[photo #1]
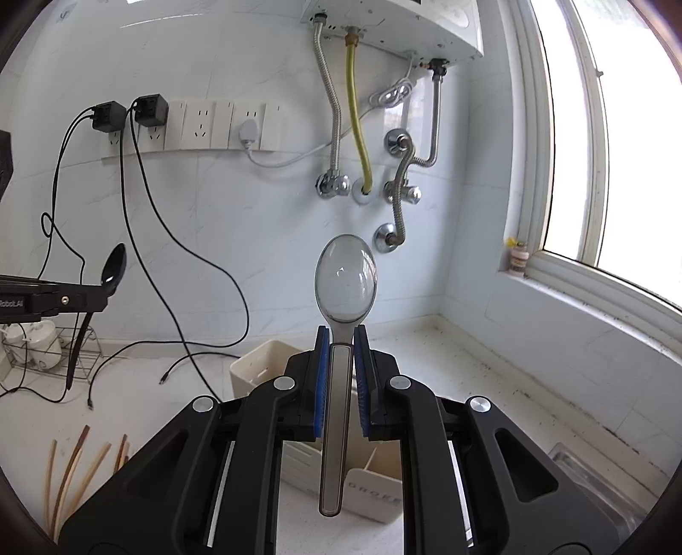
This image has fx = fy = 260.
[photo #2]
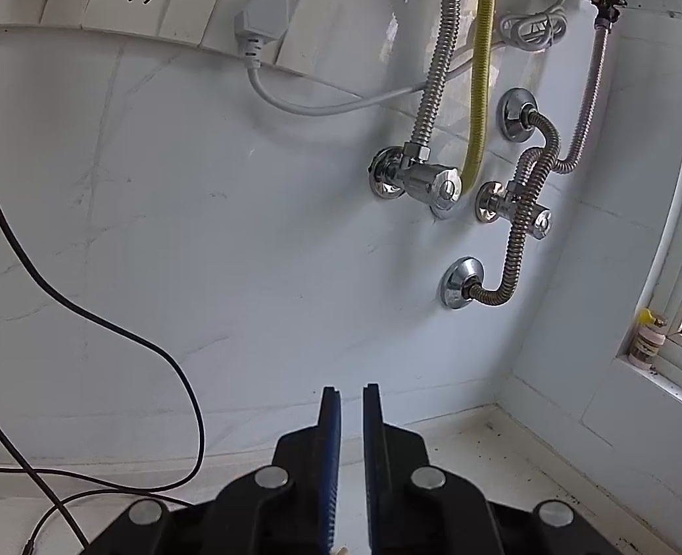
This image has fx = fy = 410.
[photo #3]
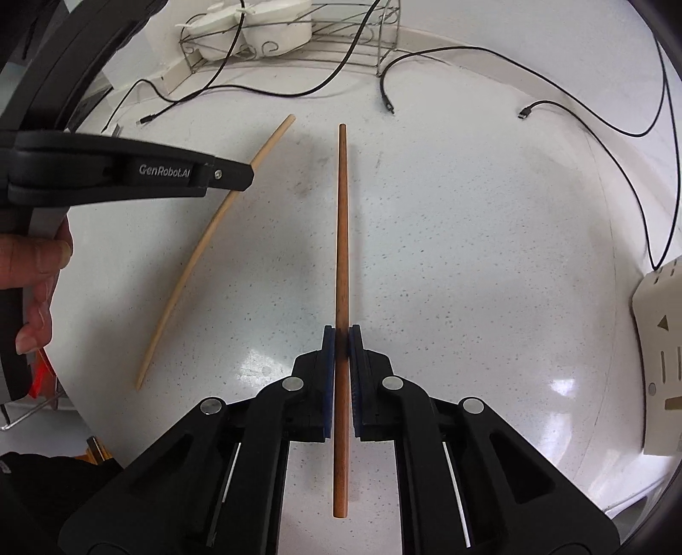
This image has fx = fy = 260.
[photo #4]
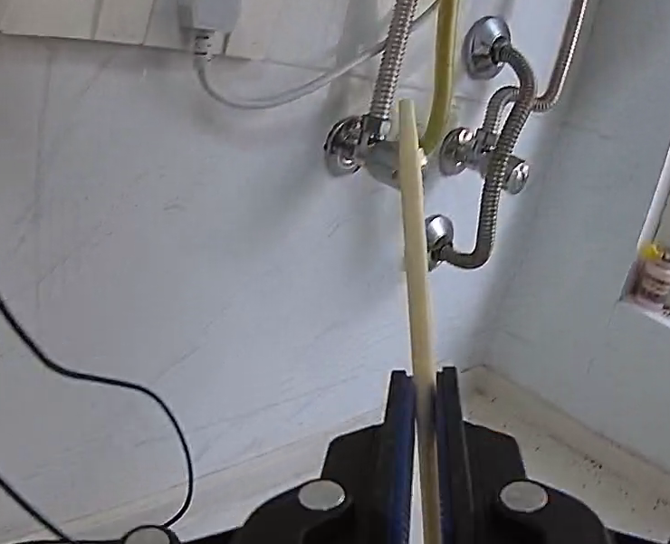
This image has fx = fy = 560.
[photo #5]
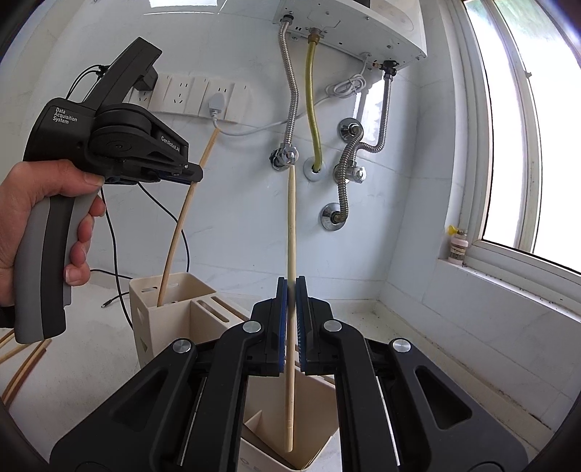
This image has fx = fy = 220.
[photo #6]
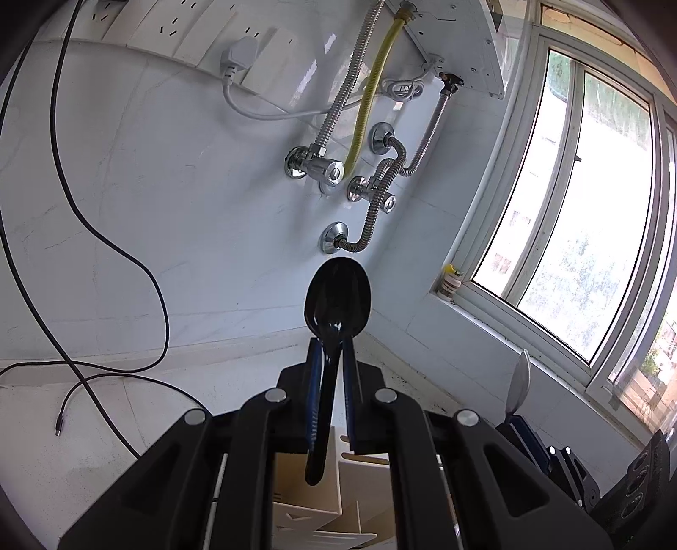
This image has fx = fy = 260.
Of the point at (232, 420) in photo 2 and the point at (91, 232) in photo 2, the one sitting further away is the point at (232, 420) in photo 2.
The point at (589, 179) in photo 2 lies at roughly 51 centimeters from the camera.
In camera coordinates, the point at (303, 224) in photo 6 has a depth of 40 centimeters.
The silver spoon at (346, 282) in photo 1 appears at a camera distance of 13 centimeters.
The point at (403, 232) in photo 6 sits 61 centimeters from the camera.
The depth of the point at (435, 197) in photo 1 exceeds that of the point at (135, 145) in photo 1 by 27 centimeters.
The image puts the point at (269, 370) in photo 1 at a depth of 28 centimeters.
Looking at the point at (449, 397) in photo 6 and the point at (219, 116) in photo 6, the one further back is the point at (449, 397) in photo 6.
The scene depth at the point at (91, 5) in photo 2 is 18 centimeters.
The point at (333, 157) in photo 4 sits 42 centimeters from the camera.
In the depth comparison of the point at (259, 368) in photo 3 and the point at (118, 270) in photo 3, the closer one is the point at (259, 368) in photo 3.
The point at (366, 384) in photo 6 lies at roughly 9 centimeters from the camera.
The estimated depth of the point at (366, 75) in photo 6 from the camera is 28 centimeters.
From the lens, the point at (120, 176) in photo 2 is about 24 centimeters away.
